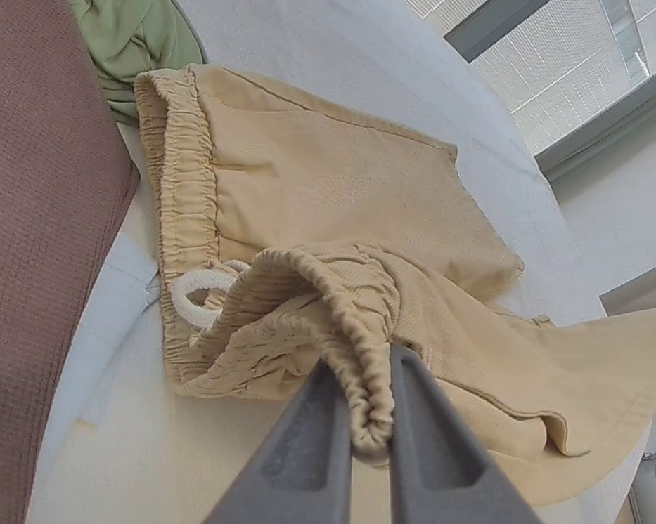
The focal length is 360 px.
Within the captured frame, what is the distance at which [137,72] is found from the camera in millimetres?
186

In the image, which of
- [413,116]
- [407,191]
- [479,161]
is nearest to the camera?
[407,191]

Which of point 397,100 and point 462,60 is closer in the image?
point 397,100

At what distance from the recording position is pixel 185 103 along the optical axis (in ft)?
0.591

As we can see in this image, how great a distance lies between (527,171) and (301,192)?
39.00 inches

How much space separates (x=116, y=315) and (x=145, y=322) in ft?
0.067

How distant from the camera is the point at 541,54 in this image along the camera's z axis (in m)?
1.205

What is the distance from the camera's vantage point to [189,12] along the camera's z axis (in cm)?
25.3

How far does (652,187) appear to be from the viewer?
4.510 ft

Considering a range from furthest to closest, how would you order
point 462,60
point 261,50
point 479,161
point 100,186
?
point 462,60, point 479,161, point 261,50, point 100,186

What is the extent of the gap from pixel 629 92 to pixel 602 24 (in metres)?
0.431

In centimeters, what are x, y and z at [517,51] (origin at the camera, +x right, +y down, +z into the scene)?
(79.6, -84.4, 120.2)

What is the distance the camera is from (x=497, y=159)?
76.5 cm

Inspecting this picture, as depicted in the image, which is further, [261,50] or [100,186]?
[261,50]

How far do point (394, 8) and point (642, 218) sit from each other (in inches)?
64.22

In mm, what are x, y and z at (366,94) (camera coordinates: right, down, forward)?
(48, -213, 427)

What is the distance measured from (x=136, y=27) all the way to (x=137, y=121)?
59 mm

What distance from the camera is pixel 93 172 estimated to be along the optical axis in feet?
0.514

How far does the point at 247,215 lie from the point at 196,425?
10.7 cm

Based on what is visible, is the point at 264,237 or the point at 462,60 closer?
the point at 264,237

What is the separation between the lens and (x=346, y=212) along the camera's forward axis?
0.869ft

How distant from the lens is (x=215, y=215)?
18.4 centimetres

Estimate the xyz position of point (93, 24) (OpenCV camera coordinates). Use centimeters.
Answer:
(-14.4, -12.9, 16.2)
